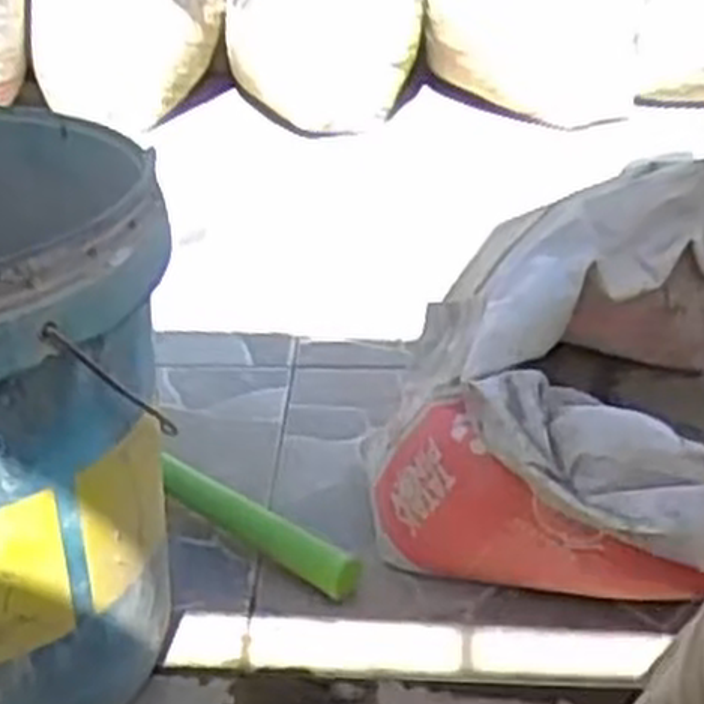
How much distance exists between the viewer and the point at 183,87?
1.674 m

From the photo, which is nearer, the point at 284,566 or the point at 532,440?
the point at 532,440

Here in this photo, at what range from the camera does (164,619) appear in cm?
74.0

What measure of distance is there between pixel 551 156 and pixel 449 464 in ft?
3.116

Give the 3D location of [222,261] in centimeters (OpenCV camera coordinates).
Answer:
(-19.3, -13.1, 175.7)

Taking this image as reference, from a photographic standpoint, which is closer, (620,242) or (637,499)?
(637,499)

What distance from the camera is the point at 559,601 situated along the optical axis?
80.8cm

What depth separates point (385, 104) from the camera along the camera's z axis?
162.2 cm

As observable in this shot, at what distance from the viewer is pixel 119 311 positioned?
22.97 inches

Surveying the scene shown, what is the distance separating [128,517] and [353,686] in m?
0.199

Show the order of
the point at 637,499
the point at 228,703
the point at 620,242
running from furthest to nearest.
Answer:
the point at 620,242 > the point at 228,703 > the point at 637,499

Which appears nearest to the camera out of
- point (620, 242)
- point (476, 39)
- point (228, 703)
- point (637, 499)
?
point (637, 499)

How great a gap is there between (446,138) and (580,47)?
22.1cm

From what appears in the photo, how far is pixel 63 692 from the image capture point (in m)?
0.648

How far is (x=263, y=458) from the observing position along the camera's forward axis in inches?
38.31

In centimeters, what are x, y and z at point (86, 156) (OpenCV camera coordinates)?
(-16.8, -12.2, 74.7)

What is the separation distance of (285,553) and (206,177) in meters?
0.937

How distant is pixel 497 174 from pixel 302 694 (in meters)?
1.082

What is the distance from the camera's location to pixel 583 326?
87.0cm

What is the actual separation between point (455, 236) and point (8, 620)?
1255 millimetres

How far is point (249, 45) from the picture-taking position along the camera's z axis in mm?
1590

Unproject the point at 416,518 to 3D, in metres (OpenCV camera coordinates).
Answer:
(0.045, 0.117, 0.815)

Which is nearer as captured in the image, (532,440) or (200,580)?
(532,440)
